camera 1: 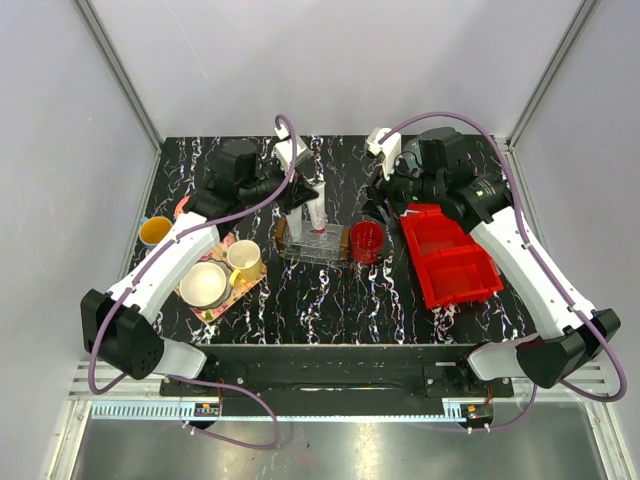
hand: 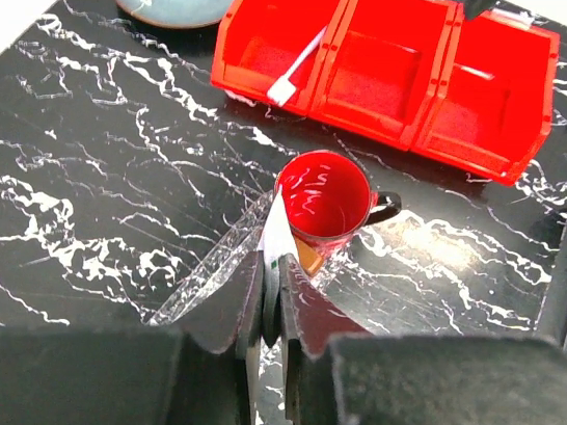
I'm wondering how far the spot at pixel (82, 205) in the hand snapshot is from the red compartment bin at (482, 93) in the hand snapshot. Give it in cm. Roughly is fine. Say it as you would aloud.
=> Fifty-one centimetres
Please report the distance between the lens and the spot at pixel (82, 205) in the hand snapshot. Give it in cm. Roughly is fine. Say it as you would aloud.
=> Forty-four centimetres
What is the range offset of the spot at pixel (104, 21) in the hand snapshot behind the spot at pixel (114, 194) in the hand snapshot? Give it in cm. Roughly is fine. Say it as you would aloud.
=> Nine centimetres
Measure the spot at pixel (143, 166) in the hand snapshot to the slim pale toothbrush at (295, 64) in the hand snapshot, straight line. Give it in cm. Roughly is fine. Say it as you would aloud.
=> Twenty-one centimetres
